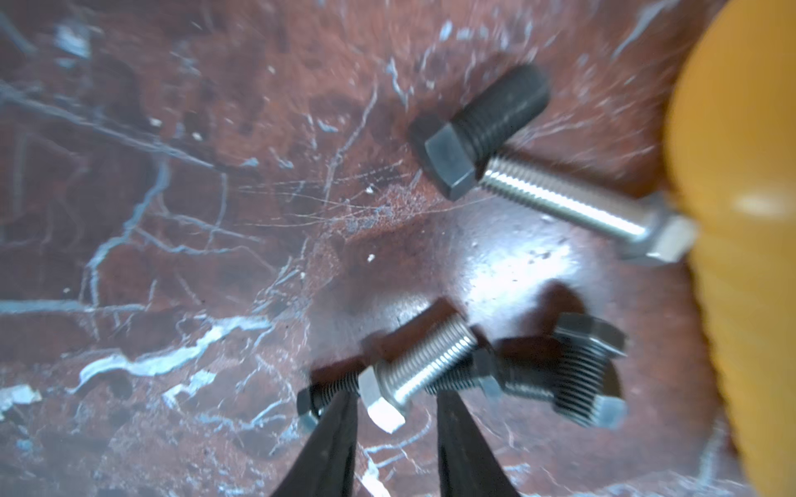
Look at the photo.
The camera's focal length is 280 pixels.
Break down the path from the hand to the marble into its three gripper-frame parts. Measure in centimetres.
Left by 6.8 centimetres; up by 4.2 centimetres; forward by 4.3 centimetres
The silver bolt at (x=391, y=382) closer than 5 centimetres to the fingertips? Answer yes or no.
Yes
